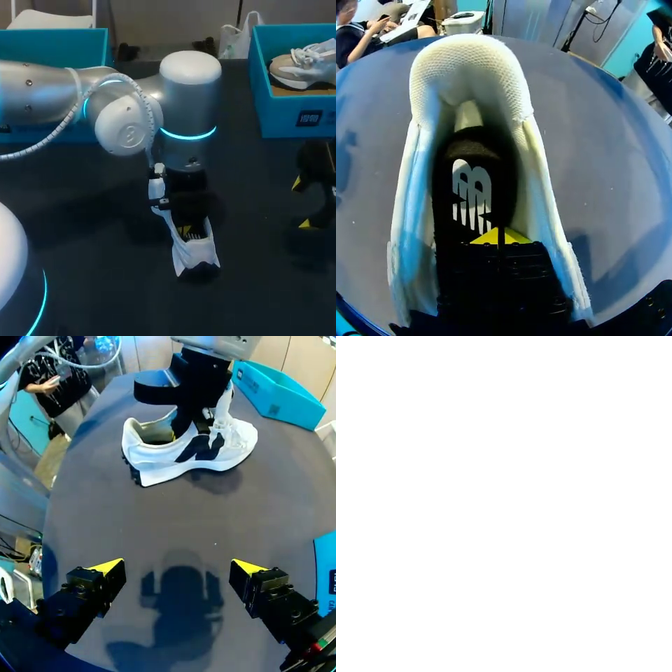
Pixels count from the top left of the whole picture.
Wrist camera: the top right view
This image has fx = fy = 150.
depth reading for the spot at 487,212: 0.10 m
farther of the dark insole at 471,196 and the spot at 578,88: the spot at 578,88
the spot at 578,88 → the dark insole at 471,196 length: 0.23 m
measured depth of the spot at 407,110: 0.16 m
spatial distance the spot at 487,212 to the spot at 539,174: 0.06 m
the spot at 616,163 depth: 0.17 m
